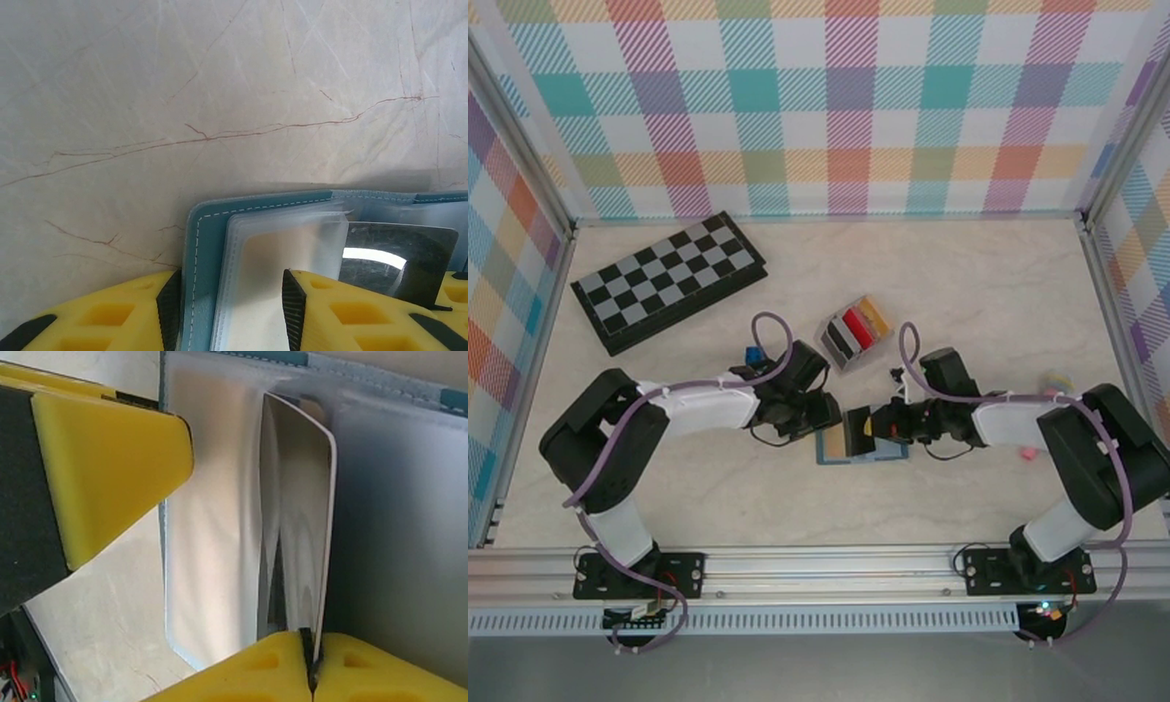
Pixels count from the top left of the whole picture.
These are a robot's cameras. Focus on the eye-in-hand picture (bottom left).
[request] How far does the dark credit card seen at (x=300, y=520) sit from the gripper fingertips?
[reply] 28 mm.
